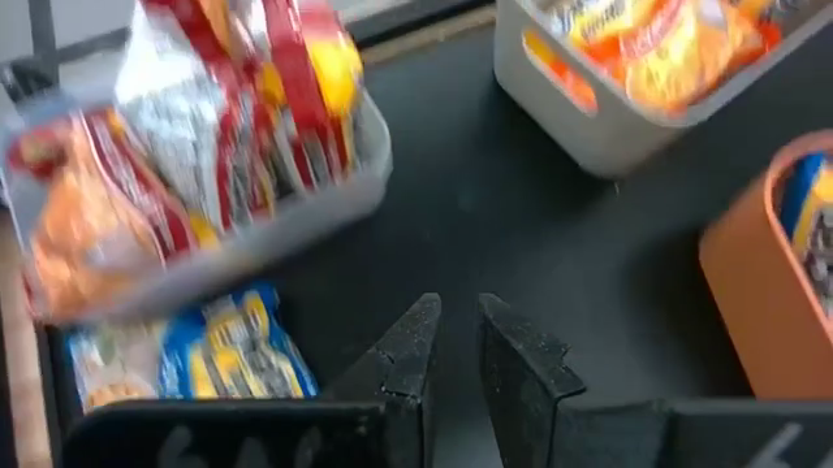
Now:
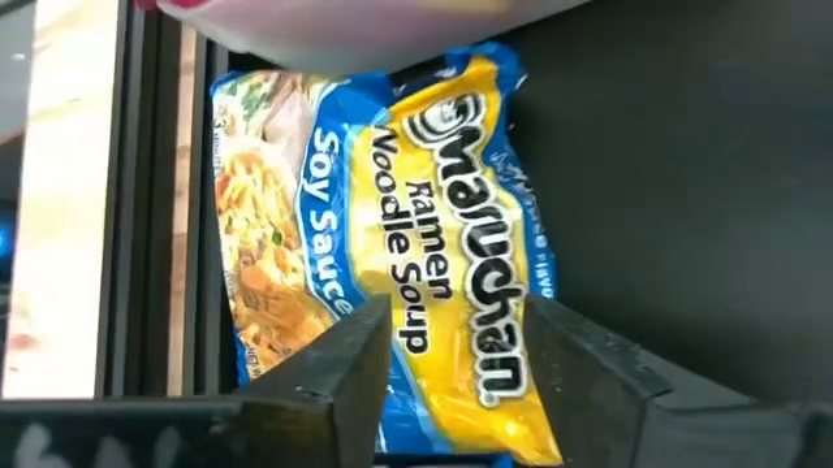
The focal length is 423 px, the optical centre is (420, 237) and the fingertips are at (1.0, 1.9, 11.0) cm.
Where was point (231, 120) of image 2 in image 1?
[92, 363]
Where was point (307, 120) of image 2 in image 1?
[156, 349]
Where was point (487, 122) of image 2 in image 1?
[264, 327]
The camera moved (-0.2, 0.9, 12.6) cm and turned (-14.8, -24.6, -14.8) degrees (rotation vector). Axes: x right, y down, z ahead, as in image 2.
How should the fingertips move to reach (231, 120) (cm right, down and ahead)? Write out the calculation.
Same point in image 1: (92, 363)
Lens distortion: small
Corrected for the turn = (92, 363) rotated by (14.8, 24.6, 14.8) degrees = (320, 189)
Parallax in x = 320 − 231 = 89 px
Pixels from centre = 320 − 420 = -100 px
Depth = (focal length × move right − pixels from centre × move ahead) / parallax = (423 × (-0.2) − (-100) × 12.6) / 89 = (-84.6 − (-1260)) / 89 = 1175.4 / 89 = 13.2 cm
Right of the camera = (x − centre x) × depth / focal length = (231 − 420) × 13.2 / 423 = -5.9 cm
Down from the camera = (y − centre y) × depth / focal length = (120 − 237) × 13.2 / 423 = -3.7 cm
From the fingertips = (right, down, depth) − fingertips = (-5.9, -3.7, 13.2) − (1.0, 1.9, 11.0) = (-6.9, -5.6, 2.2) cm
Between the fingers? no
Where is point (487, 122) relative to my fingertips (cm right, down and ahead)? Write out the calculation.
Same point in image 1: (264, 327)
Lens distortion: small
Corrected for the turn = (264, 327) rotated by (14.8, 24.6, 14.8) degrees = (449, 197)
Parallax in y = 197 − 122 = 75 px
Pixels from centre = 197 − 237 = -40 px
Depth = (focal length × move down − pixels from centre × move ahead) / parallax = (423 × 0.9 − (-40) × 12.6) / 75 = (380.7 − (-504)) / 75 = 884.7 / 75 = 11.8 cm
Right of the camera = (x − centre x) × depth / focal length = (487 − 420) × 11.8 / 423 = 1.9 cm
Down from the camera = (y − centre y) × depth / focal length = (122 − 237) × 11.8 / 423 = -3.2 cm
From the fingertips = (right, down, depth) − fingertips = (1.9, -3.2, 11.8) − (1.0, 1.9, 11.0) = (0.9, -5.1, 0.8) cm
Between the fingers? no
